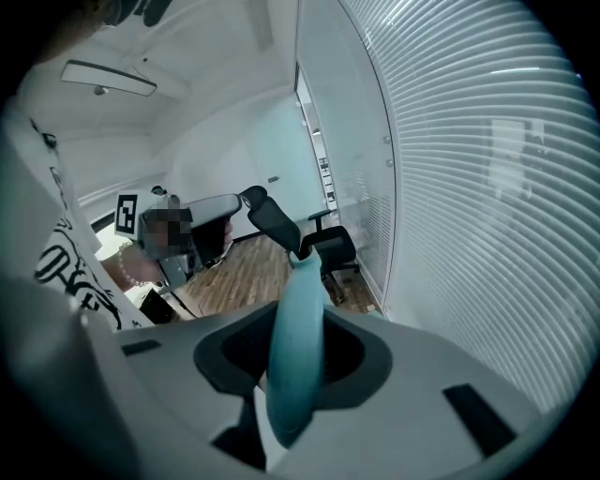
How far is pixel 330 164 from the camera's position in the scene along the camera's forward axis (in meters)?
1.47

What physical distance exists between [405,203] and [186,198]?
3.55m

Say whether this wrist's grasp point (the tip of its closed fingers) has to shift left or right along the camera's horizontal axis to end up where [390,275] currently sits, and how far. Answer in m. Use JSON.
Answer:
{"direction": "right", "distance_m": 0.586}

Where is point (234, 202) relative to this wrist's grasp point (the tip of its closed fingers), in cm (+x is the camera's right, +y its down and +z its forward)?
(-8.0, -9.7, 6.8)

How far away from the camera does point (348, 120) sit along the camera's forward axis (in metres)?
0.73

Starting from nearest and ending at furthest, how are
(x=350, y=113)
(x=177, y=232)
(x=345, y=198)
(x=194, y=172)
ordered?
(x=177, y=232) < (x=350, y=113) < (x=345, y=198) < (x=194, y=172)

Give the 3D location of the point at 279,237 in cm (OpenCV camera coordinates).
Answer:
(-15.7, 1.4, 107.1)

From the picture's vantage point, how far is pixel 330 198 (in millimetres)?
2785

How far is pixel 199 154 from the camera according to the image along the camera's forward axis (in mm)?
2118

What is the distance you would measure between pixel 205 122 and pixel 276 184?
181.7 cm

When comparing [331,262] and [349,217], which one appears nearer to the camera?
[331,262]

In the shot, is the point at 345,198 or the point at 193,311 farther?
the point at 193,311

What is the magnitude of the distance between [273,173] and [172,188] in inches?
90.28

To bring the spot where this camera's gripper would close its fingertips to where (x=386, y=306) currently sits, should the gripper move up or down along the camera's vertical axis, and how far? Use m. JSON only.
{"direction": "down", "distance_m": 0.493}

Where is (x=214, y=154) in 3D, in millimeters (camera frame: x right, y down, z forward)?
(-1591, -1511, 2150)

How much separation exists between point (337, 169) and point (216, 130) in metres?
2.34

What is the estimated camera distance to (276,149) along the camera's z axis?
7.223 feet

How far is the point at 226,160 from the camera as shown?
222.8 centimetres

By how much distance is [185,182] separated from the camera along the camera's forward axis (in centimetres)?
232.3

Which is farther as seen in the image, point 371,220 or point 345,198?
point 345,198

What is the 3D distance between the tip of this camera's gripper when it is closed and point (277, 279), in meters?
1.72

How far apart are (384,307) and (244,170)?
110.89 inches

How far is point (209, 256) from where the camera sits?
0.20 m

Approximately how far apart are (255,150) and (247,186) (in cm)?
66.1

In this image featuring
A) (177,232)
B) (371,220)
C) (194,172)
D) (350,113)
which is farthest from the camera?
(194,172)

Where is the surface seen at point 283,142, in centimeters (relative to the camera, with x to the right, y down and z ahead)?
(-28.6, -159.6, 215.3)

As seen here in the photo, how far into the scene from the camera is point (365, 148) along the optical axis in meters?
0.69
